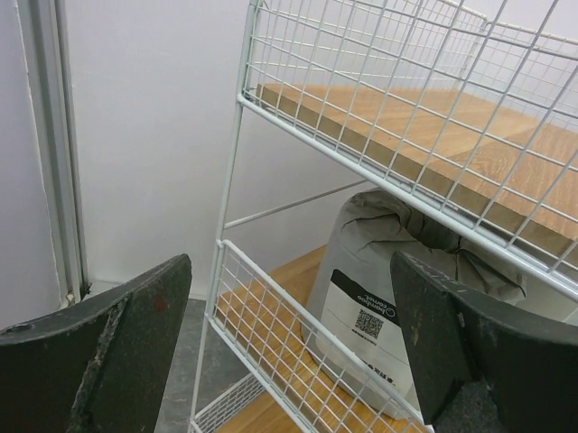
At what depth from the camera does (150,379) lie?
4.47 inches

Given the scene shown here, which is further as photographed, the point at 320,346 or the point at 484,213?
the point at 320,346

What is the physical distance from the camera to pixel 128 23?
14.99 inches

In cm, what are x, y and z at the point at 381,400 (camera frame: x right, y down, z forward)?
(5.4, 11.3, 21.6)

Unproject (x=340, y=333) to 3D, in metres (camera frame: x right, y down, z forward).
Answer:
(0.028, 0.070, 0.213)

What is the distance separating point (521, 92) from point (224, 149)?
1.283 feet

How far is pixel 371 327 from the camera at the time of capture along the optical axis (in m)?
0.20

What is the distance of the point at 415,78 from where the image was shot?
428 mm

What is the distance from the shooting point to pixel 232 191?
504 millimetres

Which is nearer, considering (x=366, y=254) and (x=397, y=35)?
(x=366, y=254)

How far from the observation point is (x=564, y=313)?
0.24m

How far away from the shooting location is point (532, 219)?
0.11 m

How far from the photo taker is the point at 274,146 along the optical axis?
46.9cm

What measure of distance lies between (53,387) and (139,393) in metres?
0.04

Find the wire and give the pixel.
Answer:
[368, 136]

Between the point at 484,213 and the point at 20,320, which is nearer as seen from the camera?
the point at 484,213

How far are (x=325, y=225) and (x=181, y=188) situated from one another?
0.22 meters

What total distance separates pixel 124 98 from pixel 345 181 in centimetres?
30.5
